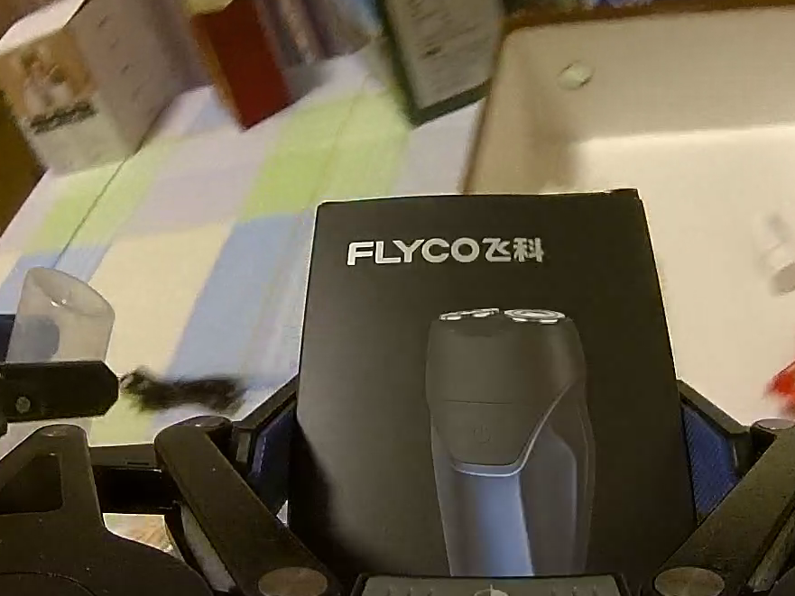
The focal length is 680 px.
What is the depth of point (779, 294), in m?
0.386
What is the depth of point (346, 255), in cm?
13.1
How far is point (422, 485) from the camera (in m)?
0.105
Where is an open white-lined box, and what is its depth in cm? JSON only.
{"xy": [718, 146], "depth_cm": 49.8}
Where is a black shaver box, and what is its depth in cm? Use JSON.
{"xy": [488, 380], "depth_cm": 11.3}
